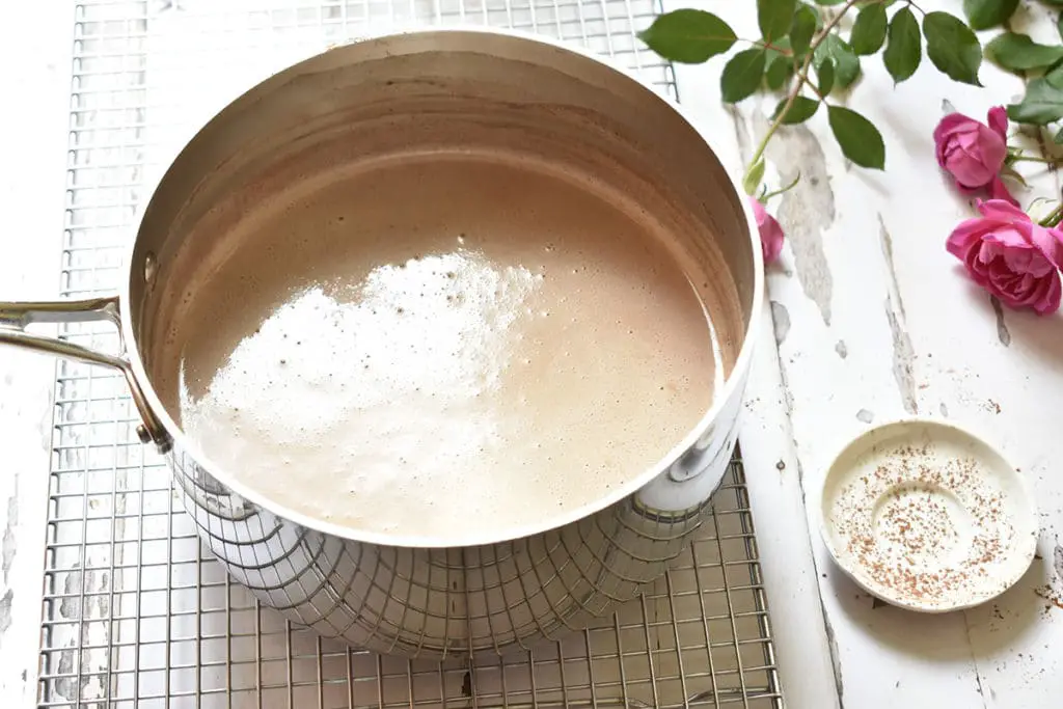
* **d(the creamy brown liquid at pixel (442, 347), the saucepan rim at pixel (470, 540)):** 133 millimetres.
* **closer one (the saucepan rim at pixel (470, 540), the spot at (232, 412)):** The saucepan rim at pixel (470, 540).
* **the saucepan interior at pixel (372, 214) camera depth:** 678 millimetres.
* **dist the saucepan interior at pixel (372, 214) to the spot at (896, 562):** 236 millimetres.
* **distance from camera to the white ceramic dish at pixel (927, 517):** 635 millimetres.
* **the pink rose at pixel (975, 152) camera range:** 679 millimetres.
* **the creamy brown liquid at pixel (442, 347) z distance from camera:** 639 millimetres.
